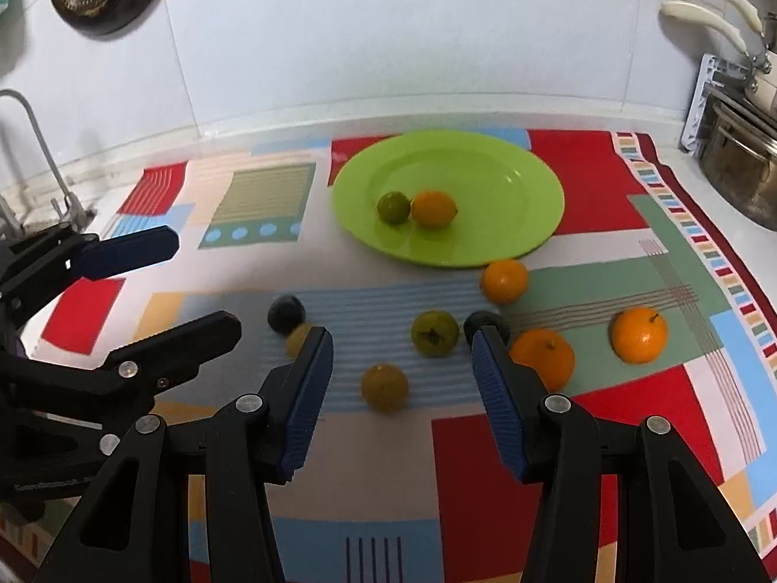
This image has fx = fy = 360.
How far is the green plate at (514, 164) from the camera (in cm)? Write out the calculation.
Physical span ≈ 21.6 cm
Opposite edges: (332, 186), (563, 212)
Apparent span = √((563 − 332)² + (212 − 186)²) = 232 px
Depth = focal length × physical span ÷ apparent span = 360 × 21.6 ÷ 232 = 33.5 cm
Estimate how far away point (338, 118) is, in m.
0.413
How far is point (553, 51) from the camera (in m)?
0.369
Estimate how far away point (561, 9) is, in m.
0.331
